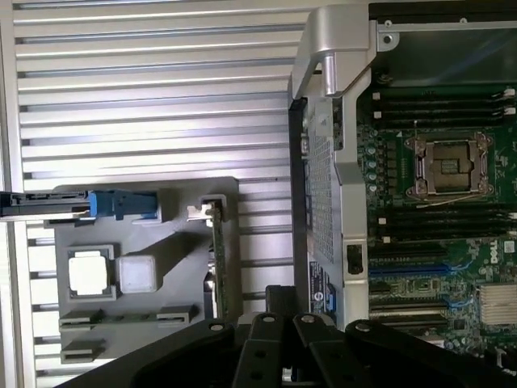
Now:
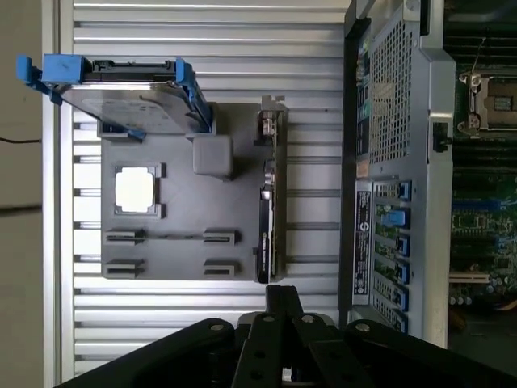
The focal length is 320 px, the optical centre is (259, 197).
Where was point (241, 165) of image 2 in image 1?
[193, 240]
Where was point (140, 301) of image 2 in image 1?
hidden
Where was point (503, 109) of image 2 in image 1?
[450, 172]
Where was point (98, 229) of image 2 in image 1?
[57, 310]
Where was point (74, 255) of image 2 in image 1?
[35, 338]
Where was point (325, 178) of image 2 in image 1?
[279, 246]
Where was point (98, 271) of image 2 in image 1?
[59, 352]
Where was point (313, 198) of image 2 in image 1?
[267, 267]
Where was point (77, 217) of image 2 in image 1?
[36, 299]
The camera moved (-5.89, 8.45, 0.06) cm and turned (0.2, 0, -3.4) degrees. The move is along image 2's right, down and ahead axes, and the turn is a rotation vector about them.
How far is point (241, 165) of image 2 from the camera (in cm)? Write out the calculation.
Same point in image 1: (193, 240)
Lens distortion: small
Corrected for the turn = (193, 240) rotated by (-0.2, 0, 3.4) degrees = (191, 237)
Disparity in y = 237 - 165 = 72 px
Pixels from centre = 237 - 197 = 40 px
Depth = (focal length * move down - pixels from centre * move ahead) / disparity = (320 * 8.45 - 40 * 0.06) / 72 = (2704 - 2.4) / 72 = 2701.6 / 72 = 37.5 cm
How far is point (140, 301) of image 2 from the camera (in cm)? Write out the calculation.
Same point in image 1: hidden, so can't triangulate
Depth ≈ 38.2 cm
